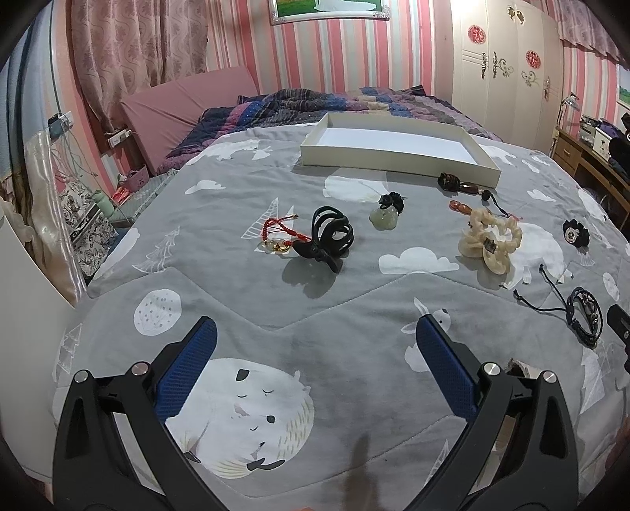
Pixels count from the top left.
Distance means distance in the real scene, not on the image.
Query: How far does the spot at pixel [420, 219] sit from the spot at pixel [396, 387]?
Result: 191 millimetres
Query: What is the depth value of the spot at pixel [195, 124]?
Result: 1531 millimetres
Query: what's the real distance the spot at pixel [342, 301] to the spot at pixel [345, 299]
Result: 4 millimetres
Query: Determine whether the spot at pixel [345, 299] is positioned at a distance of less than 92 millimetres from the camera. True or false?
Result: false
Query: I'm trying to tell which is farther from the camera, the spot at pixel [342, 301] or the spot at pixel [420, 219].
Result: the spot at pixel [420, 219]
